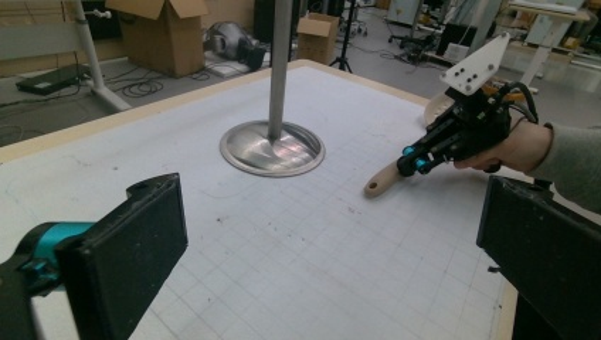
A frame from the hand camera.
pixel (211, 211) camera range: 32.9 cm.
range to pixel (109, 167): 36.7 cm.
pixel (564, 165) to pixel (156, 61) dist: 243.7 cm.
pixel (564, 165) depth estimate: 35.6 cm.
distance camera to pixel (116, 121): 45.6 cm.
measured distance pixel (272, 61) to pixel (116, 121): 26.1 cm.
pixel (356, 34) observed depth: 374.5 cm.
farther one between pixel (156, 61) and pixel (272, 61): Pixel (156, 61).
